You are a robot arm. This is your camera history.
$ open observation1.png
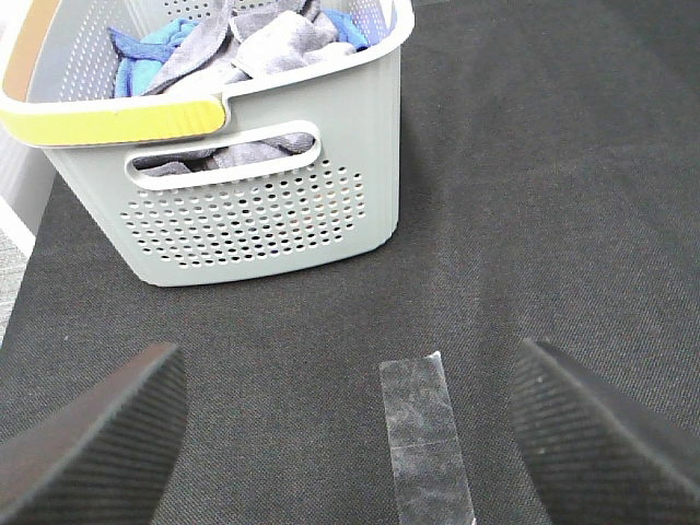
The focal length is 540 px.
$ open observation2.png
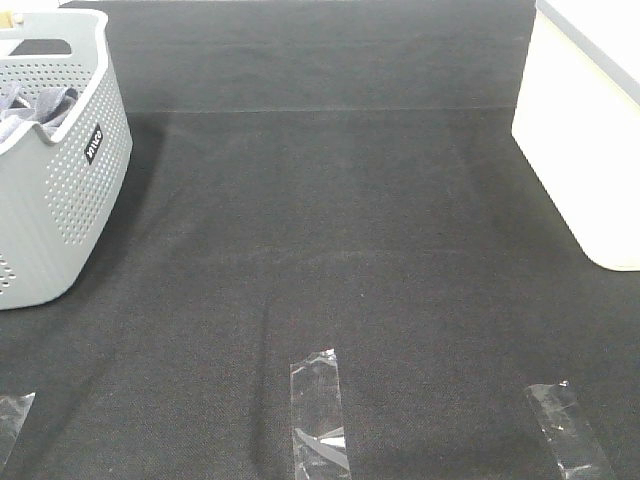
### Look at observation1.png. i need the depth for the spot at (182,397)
118mm

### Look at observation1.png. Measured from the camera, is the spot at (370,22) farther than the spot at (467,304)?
Yes

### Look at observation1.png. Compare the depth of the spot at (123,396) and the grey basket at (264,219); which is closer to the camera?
The spot at (123,396)

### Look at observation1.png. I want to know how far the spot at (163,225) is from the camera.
386mm

